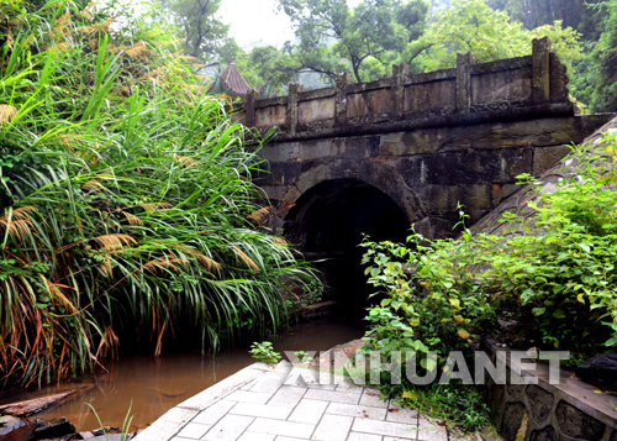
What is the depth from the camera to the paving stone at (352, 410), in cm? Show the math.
Edges: (327, 408), (386, 414)
Real size across the line of sight ≈ 32.9 cm
Apparent size = √((386 − 327)² + (414 − 408)²) = 59 px
Focal length ≈ 440 px
Depth = focal length × real size / apparent size = 440 × 32.9 / 59 = 245.4 cm
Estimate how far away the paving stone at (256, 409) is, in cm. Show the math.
Edges: (233, 407), (289, 414)
Real size across the line of sight ≈ 31.4 cm
Apparent size = √((289 − 233)² + (414 − 407)²) = 56 px
Depth = focal length × real size / apparent size = 440 × 31.4 / 56 = 246.7 cm
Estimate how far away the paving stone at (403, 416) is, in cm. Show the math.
Edges: (387, 414), (417, 417)
Real size across the line of sight ≈ 16.7 cm
Apparent size = √((417 − 387)² + (417 − 414)²) = 30 px
Depth = focal length × real size / apparent size = 440 × 16.7 / 30 = 244.9 cm
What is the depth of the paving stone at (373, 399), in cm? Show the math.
Edges: (359, 400), (387, 404)
Real size across the line of sight ≈ 16.6 cm
Apparent size = √((387 − 359)² + (404 − 400)²) = 28 px
Depth = focal length × real size / apparent size = 440 × 16.6 / 28 = 260.9 cm
